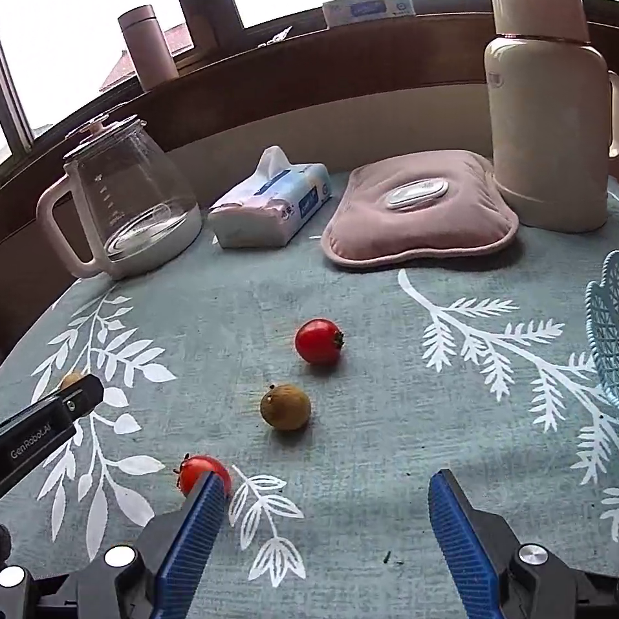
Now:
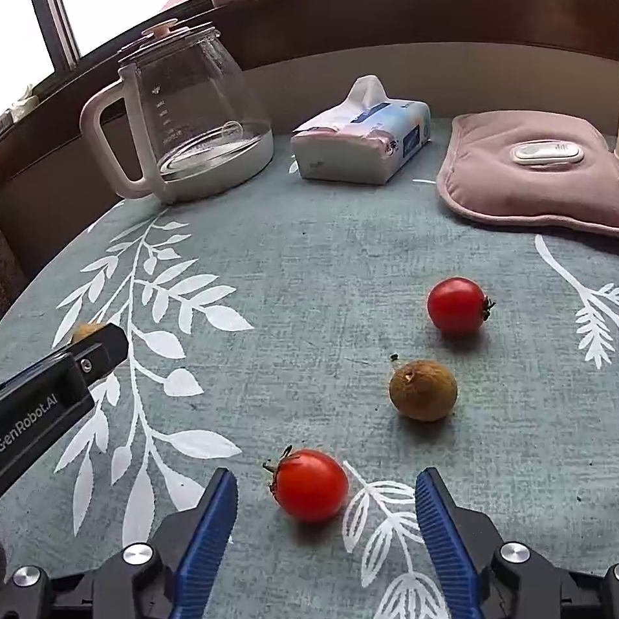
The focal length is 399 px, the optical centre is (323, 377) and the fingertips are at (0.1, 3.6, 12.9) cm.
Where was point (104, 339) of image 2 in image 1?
[84, 387]
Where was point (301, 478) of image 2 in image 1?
[193, 474]
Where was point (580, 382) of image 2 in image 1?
[419, 385]
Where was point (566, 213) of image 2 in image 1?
[426, 245]
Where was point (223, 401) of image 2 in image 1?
[154, 433]
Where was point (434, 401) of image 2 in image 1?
[288, 414]
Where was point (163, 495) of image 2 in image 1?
[113, 504]
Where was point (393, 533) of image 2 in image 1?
[262, 510]
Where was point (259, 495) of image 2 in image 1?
[176, 495]
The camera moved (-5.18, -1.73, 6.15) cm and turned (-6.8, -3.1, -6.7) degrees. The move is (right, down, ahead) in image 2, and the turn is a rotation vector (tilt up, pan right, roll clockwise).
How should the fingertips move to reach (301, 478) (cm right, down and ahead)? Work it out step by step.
In image 1: (193, 474)
Lens distortion: too large to triangulate
Depth by eye ≈ 13.8 cm
Right of the camera = (x - centre x) · depth / focal length = (301 - 323) · 13.8 / 399 = -0.8 cm
Down from the camera = (y - centre y) · depth / focal length = (478 - 377) · 13.8 / 399 = 3.5 cm
From the fingertips = (right, down, depth) - fingertips = (-0.8, 3.5, 13.8) - (0.1, 3.6, 12.9) = (-0.9, -0.1, 0.9) cm
Between the fingers? maybe
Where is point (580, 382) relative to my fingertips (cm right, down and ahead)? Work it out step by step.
In image 1: (419, 385)
Lens distortion: too large to triangulate
Depth by eye ≈ 15.7 cm
Right of the camera ≈ 11.9 cm
Down from the camera ≈ 0.2 cm
From the fingertips = (right, down, depth) - fingertips = (11.9, 0.2, 15.7) - (0.1, 3.6, 12.9) = (11.8, -3.4, 2.8) cm
Between the fingers? no
